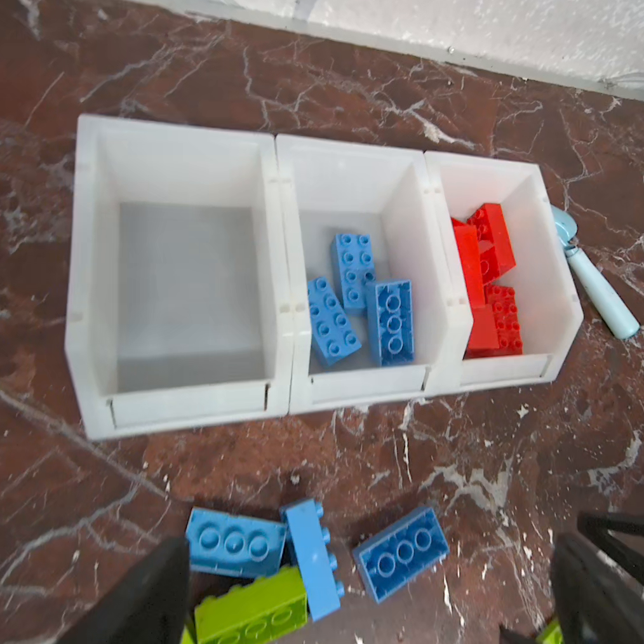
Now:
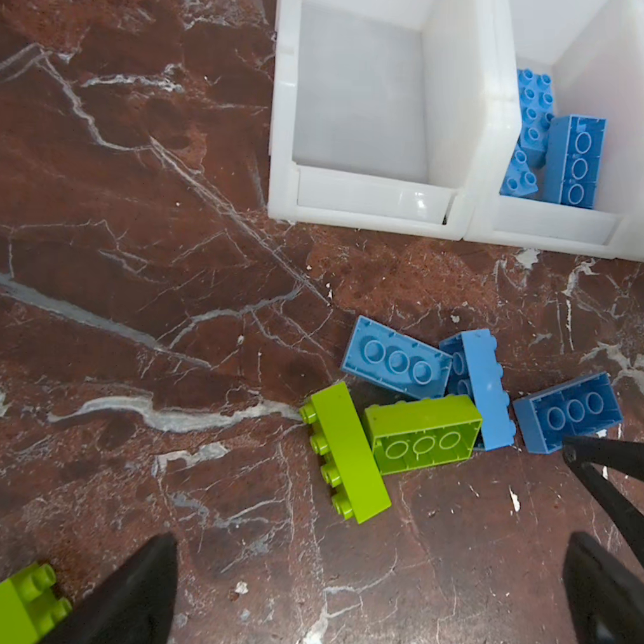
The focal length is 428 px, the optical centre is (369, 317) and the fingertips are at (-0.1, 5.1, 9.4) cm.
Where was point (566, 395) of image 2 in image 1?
[396, 539]
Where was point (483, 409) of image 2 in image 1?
[308, 581]
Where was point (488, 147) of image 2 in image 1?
[286, 349]
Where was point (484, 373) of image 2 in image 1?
[308, 545]
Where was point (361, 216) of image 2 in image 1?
[182, 421]
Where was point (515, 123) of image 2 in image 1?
[308, 324]
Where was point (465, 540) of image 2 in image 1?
out of view
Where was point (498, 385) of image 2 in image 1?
[323, 552]
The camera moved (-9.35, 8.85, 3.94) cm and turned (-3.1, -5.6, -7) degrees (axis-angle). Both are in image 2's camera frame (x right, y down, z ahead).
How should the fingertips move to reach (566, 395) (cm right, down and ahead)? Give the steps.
In image 1: (396, 539)
Lens distortion: small
Without the rotation = (396, 539) rotated by (3.1, 5.6, 7) degrees = (412, 516)
Disparity in x = 412 - 566 = -154 px
Pixels from centre = 412 - 369 = 43 px
Depth = (focal length · move right - pixels from centre · move ahead) / disparity = (428 · (-9.35) - 43 · 3.94) / (-154) = (-4001.8 - 169.42) / (-154) = -4171.22 / (-154) = 27.1 cm
Right of the camera ≈ 12.5 cm
Down from the camera ≈ 4.7 cm
From the fingertips = (right, down, depth) - fingertips = (12.5, 4.7, 27.1) - (-0.1, 5.1, 9.4) = (12.6, -0.4, 17.7) cm
Between the fingers? no
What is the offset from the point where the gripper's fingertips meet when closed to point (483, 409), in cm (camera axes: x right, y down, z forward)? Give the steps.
In image 1: (308, 581)
Lens distortion: small
Without the rotation = (308, 581) rotated by (3.1, 5.6, 7) degrees = (322, 541)
Disparity in x = 322 - 483 = -161 px
Pixels from centre = 322 - 369 = -47 px
Depth = (focal length · move right - pixels from centre · move ahead) / disparity = (428 · (-9.35) - (-47) · 3.94) / (-161) = (-4001.8 - (-185.18)) / (-161) = -3816.62 / (-161) = 23.7 cm
Right of the camera ≈ 6.3 cm
Down from the camera ≈ 4.8 cm
From the fingertips = (right, down, depth) - fingertips = (6.3, 4.8, 23.7) - (-0.1, 5.1, 9.4) = (6.4, -0.3, 14.3) cm
Between the fingers? no
